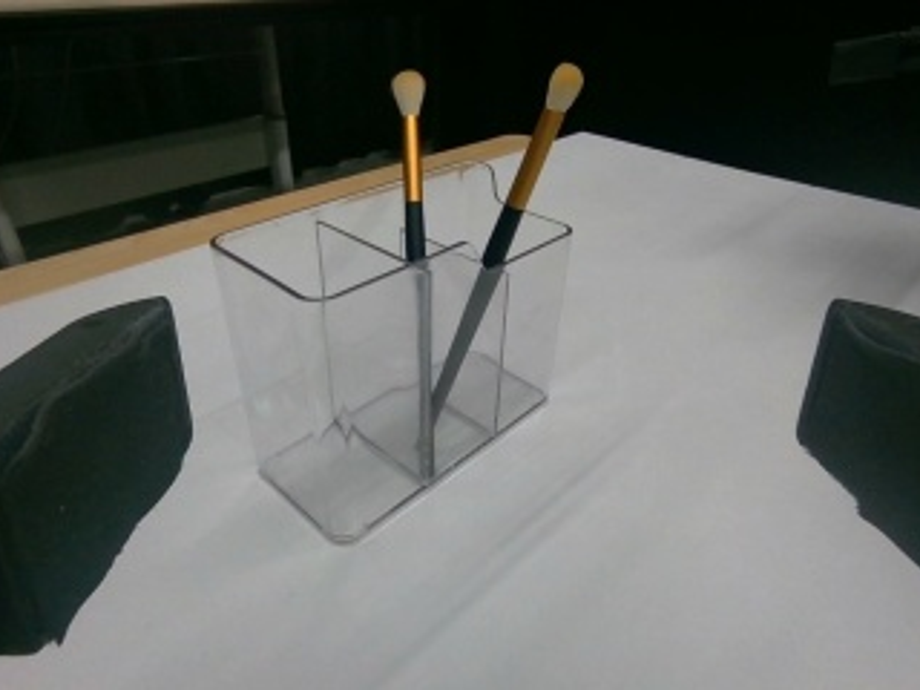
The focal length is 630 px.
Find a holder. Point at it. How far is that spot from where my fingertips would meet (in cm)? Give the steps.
Where the fingertips would meet: at (478, 318), depth ≈ 10.8 cm
Holder: at (343, 314), depth ≈ 17.6 cm
Forward = object depth − fingertip depth = 17.6 − 10.8 = 6.8 cm
Right of the fingertips ≈ -3.5 cm
Down from the fingertips ≈ -0.4 cm
Total distance = √(forward² + right² + down²) = √(6.8² + (-3.5)² + (-0.4)²) = 7.7 cm
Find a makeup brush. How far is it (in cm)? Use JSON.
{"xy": [567, 76], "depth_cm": 19.7}
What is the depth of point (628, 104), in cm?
116.0
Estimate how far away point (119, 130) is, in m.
1.91
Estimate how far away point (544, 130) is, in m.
0.20
